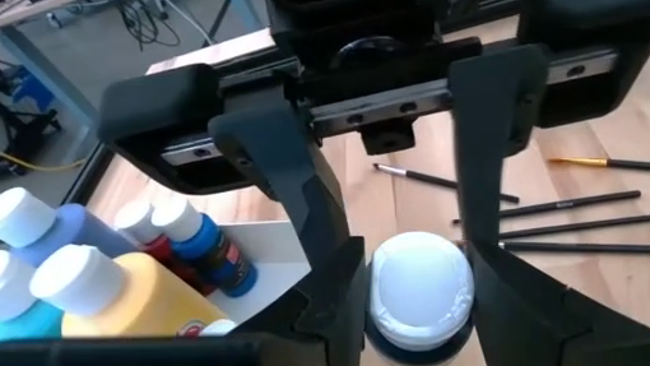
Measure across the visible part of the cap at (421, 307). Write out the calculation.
Actual size ≈ 2.8 cm
Opposite edges: (421, 232), (421, 351)
Apparent size = 351 - 232 = 119 px
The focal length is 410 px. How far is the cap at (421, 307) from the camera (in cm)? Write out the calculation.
Depth = focal length × actual size / apparent size = 410 × 2.8 / 119 = 9.6 cm
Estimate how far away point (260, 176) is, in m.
0.145
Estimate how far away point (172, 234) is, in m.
0.283
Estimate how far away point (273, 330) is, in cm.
6.1
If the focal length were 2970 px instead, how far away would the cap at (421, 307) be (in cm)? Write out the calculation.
Depth = focal length × actual size / apparent size = 2970 × 2.8 / 119 = 69.9 cm
